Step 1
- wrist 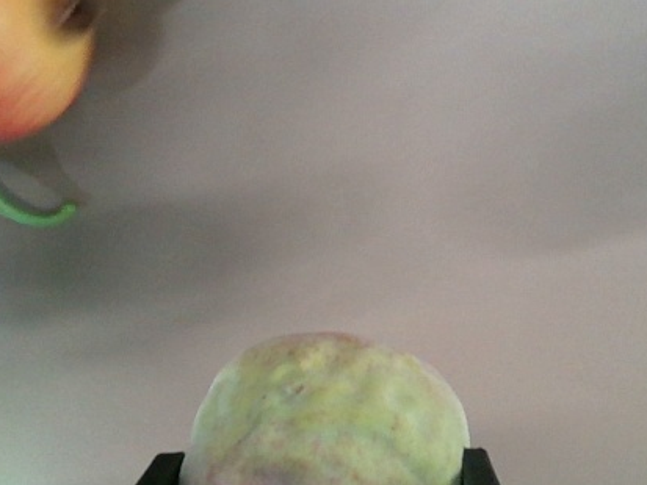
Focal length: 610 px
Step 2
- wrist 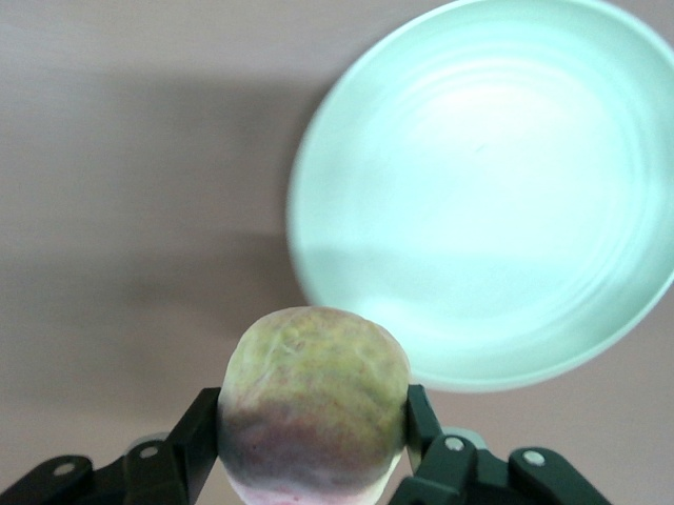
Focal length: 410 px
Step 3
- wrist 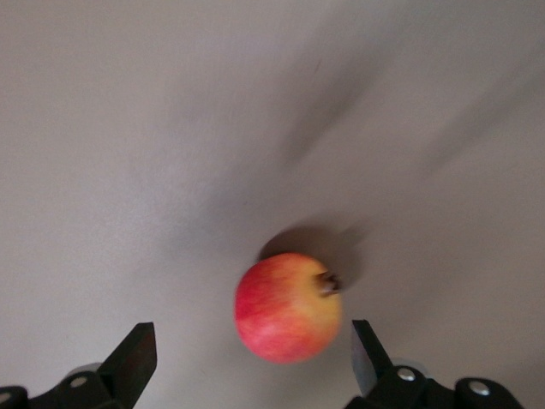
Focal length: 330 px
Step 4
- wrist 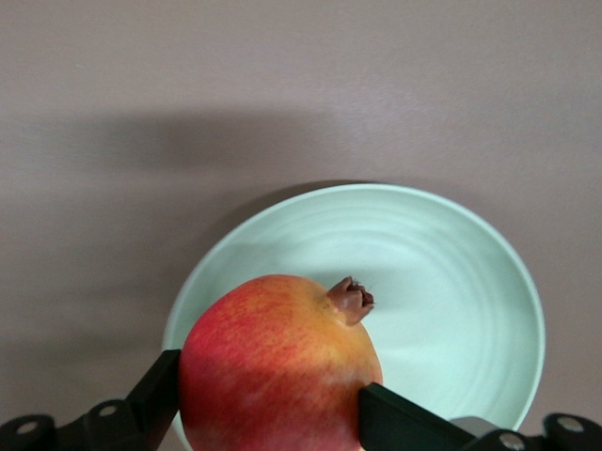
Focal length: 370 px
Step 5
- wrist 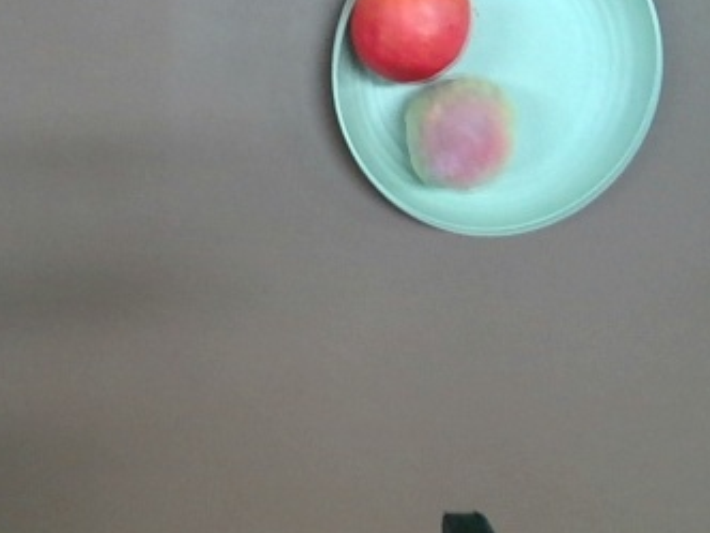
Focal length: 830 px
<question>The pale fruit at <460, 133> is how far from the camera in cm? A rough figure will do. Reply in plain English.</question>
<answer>Roughly 55cm from the viewpoint.</answer>
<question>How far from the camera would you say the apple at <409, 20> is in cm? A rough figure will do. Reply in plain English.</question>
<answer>Its depth is about 53cm.</answer>
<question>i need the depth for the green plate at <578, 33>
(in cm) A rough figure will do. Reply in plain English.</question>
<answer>Roughly 59cm from the viewpoint.</answer>
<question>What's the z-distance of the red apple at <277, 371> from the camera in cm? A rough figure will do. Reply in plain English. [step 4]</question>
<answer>Depth: 12cm.</answer>
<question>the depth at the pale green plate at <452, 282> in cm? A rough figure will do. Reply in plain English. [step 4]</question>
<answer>It's about 23cm away.</answer>
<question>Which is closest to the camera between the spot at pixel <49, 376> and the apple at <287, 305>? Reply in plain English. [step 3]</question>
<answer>the apple at <287, 305></answer>
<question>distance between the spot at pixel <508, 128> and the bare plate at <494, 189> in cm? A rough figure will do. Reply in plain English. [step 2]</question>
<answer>roughly 3cm</answer>
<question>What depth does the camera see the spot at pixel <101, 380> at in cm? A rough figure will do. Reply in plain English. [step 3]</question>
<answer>11cm from the camera.</answer>
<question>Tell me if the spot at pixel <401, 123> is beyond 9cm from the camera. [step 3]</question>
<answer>yes</answer>
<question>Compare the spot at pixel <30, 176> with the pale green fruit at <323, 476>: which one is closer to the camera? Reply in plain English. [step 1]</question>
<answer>The pale green fruit at <323, 476> is nearer.</answer>
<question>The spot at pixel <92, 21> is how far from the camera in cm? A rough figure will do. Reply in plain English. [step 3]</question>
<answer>Maybe 20cm.</answer>
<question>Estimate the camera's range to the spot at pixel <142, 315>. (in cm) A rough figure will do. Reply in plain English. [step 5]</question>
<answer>It's about 61cm away.</answer>
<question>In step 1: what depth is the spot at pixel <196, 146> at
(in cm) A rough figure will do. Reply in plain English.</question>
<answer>Its depth is about 29cm.</answer>
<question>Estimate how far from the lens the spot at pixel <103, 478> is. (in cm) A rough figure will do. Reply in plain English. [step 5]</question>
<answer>Roughly 63cm.</answer>
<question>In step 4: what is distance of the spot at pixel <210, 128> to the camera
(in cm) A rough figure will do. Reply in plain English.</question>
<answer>Depth: 21cm.</answer>
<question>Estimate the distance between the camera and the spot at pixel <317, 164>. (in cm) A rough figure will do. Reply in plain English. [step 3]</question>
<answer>It's roughly 23cm from the lens.</answer>
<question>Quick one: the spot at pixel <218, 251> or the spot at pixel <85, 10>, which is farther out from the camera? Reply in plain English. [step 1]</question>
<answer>The spot at pixel <218, 251> sits farther back.</answer>
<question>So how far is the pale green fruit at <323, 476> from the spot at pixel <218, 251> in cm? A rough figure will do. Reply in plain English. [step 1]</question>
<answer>Close to 21cm.</answer>
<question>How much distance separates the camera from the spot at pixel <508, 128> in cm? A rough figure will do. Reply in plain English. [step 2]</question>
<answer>Looks like 23cm.</answer>
